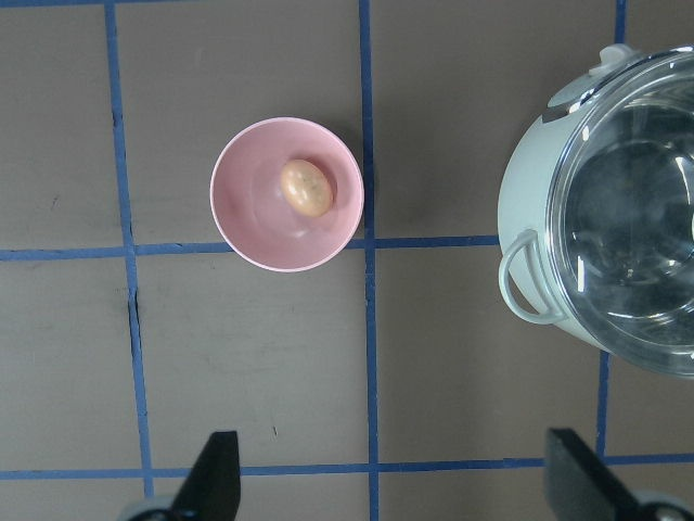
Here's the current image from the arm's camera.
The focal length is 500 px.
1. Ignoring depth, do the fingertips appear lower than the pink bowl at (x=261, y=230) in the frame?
Yes.
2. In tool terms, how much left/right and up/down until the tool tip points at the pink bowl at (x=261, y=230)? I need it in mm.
Left by 97 millimeters, then up by 54 millimeters.
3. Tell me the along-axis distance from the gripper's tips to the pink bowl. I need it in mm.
Around 325 millimeters.
